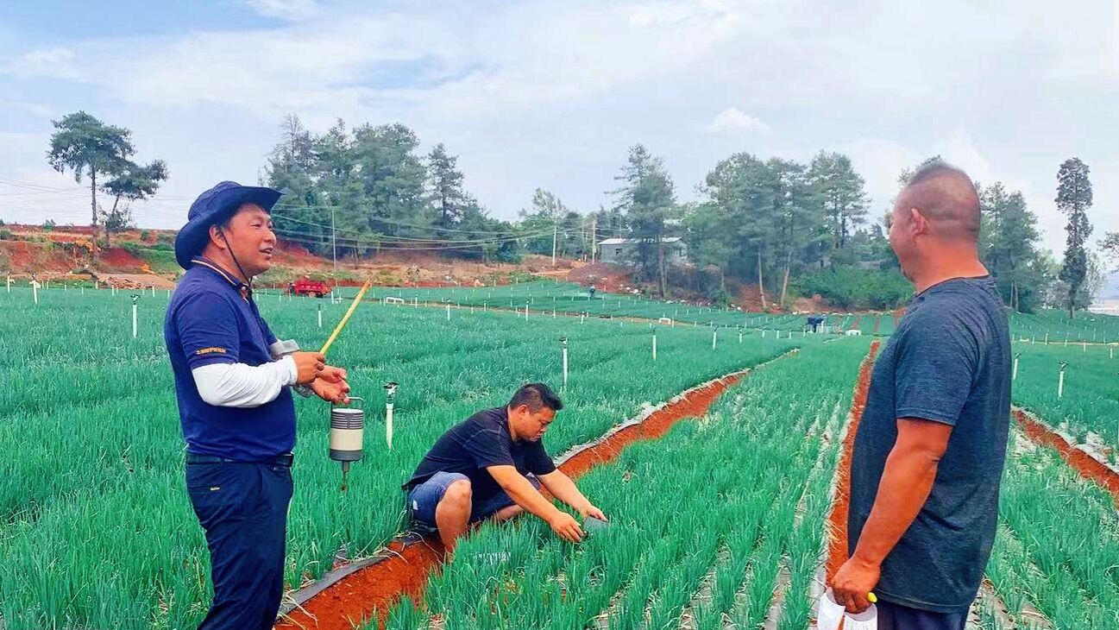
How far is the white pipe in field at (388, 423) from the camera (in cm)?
567.6
